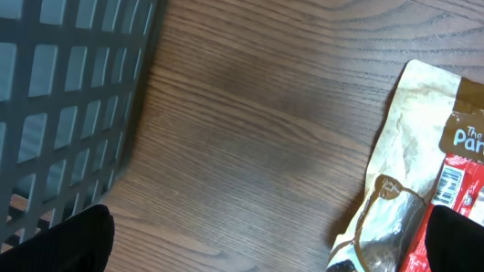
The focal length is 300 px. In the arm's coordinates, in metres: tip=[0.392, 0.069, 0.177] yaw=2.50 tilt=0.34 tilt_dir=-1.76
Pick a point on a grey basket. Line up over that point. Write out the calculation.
Grey basket: pixel (66, 5)
Going straight down, the gripper lands at: (294, 125)
Error right in the picture ≈ -0.100 m
Error up in the picture ≈ 0.079 m
Picture right, in the arm's axes = (cos(yaw), sin(yaw)) = (cos(2.50), sin(2.50)) = (-0.801, 0.598)
Picture up, in the arm's axes = (-sin(yaw), cos(yaw)) = (-0.598, -0.801)
Move = error right × picture right + error up × picture up = -0.100 × (-0.801, 0.598) + 0.079 × (-0.598, -0.801) = (0.033, -0.123) m
New position = tip + move = (0.392, 0.069) + (0.033, -0.123) = (0.425, -0.054) m
Distance to move = √(0.033² + (-0.123)²) = 0.127 m
Lined up before moving (within 0.02 m)? 0.127 ≥ 0.02, so no
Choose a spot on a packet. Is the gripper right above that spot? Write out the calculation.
Packet: pixel (466, 121)
Going straight down, the gripper lands at: (294, 125)
Error right in the picture ≈ 0.135 m
Error up in the picture ≈ 0.012 m
Picture right, in the arm's axes = (cos(yaw), sin(yaw)) = (cos(2.50), sin(2.50)) = (-0.801, 0.598)
Picture up, in the arm's axes = (-sin(yaw), cos(yaw)) = (-0.598, -0.801)
Move = error right × picture right + error up × picture up = 0.135 × (-0.801, 0.598) + 0.012 × (-0.598, -0.801) = (-0.115, 0.071) m
New position = tip + move = (0.392, 0.069) + (-0.115, 0.071) = (0.277, 0.140) m
Distance to move = √((-0.115)² + 0.071²) = 0.135 m
Lined up (within 0.02 m)? 0.135 ≥ 0.02, so no
